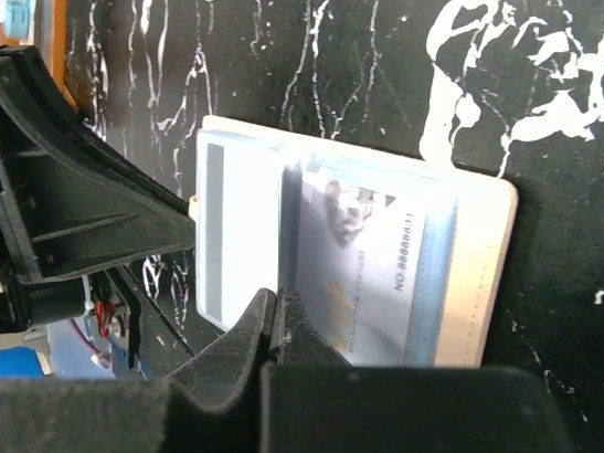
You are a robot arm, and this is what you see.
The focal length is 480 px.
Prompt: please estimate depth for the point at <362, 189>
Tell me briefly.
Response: Somewhere near 15.6 cm.

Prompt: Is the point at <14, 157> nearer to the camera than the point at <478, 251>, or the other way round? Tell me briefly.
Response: Going with the point at <478, 251>.

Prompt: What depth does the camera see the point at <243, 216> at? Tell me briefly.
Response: Roughly 20.6 cm.

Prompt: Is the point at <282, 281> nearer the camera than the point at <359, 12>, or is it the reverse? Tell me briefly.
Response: The closer one is the point at <359, 12>.

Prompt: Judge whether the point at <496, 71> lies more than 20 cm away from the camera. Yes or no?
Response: no

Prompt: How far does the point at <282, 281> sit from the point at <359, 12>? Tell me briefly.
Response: My estimate is 10.2 cm.

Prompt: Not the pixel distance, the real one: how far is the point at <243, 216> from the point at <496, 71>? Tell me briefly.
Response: Close to 11.7 cm.

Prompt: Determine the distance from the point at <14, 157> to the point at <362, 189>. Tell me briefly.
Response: They're about 15.2 cm apart.

